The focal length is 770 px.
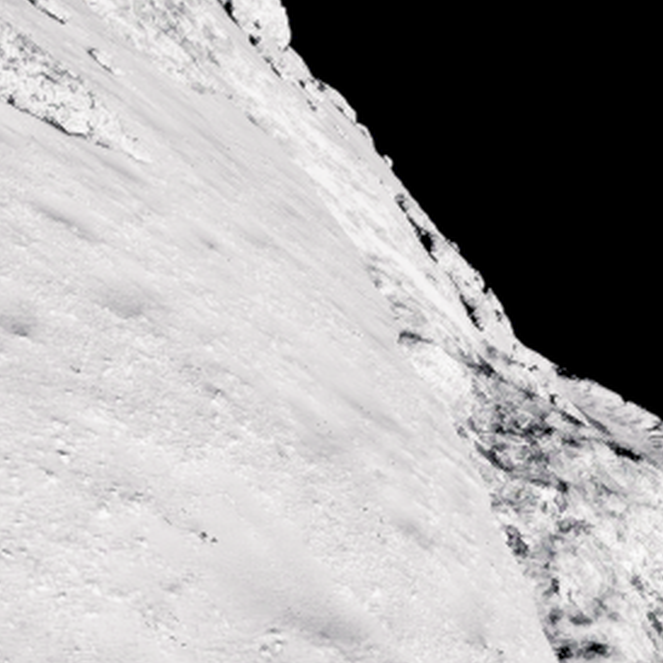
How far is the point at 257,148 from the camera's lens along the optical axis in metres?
15.3

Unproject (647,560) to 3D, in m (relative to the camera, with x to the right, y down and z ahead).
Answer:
(4.81, 3.48, 11.01)

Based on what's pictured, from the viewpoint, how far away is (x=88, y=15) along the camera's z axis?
13.6 meters

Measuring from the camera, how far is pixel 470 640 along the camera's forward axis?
6568 mm

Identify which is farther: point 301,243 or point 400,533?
point 301,243

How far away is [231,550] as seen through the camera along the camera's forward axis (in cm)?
515

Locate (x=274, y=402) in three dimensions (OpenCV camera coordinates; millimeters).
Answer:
(-523, 739, 7473)

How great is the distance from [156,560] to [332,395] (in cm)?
428

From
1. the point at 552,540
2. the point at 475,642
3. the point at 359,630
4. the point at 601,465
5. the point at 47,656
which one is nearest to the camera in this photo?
the point at 47,656

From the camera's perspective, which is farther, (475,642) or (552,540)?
(552,540)

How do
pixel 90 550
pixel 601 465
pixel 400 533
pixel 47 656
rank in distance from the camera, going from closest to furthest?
pixel 47 656
pixel 90 550
pixel 400 533
pixel 601 465

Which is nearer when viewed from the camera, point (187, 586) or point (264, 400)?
point (187, 586)

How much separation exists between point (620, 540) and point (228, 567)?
7863mm

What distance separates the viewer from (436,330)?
562 inches

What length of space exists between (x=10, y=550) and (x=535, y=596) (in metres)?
6.59

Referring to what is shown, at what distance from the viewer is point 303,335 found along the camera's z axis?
31.4 feet

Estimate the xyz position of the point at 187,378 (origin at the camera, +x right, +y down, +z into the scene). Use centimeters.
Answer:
(-119, 46, 667)

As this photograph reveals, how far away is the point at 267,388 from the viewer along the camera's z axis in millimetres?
7625

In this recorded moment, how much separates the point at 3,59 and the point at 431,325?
802 centimetres

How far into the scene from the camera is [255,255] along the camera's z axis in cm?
1054

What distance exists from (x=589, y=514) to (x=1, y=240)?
8420 mm

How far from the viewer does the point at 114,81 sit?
11907 millimetres

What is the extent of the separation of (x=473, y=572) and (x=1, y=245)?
5.29 meters
